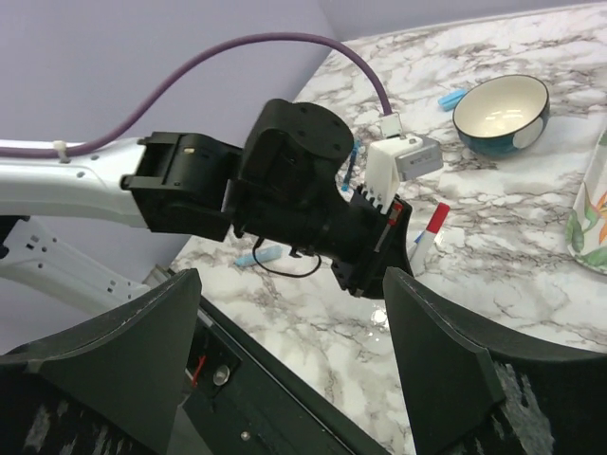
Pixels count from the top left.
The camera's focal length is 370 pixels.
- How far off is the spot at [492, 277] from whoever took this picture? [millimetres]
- I'd estimate 427 millimetres.
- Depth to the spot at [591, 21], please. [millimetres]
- The camera is 555 millimetres from the spot at [591, 21].
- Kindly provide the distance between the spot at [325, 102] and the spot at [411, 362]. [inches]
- My estimate is 31.2 inches.
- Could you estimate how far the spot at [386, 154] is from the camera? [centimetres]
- Roughly 31.0 centimetres from the viewpoint.
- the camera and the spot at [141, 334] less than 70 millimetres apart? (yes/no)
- No.
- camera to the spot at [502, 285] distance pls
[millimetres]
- Its depth is about 416 millimetres.
